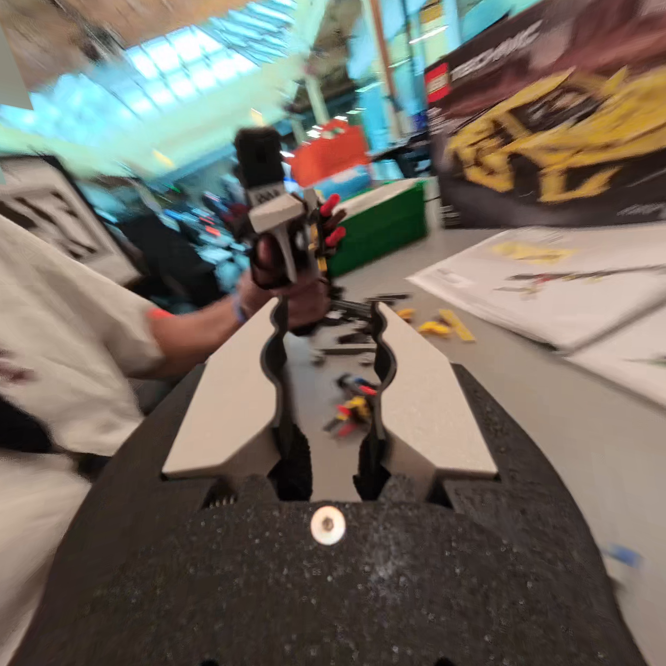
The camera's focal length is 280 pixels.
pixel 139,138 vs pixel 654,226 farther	Pixel 139,138
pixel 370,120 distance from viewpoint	5.00 meters
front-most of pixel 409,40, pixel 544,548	Pixel 544,548
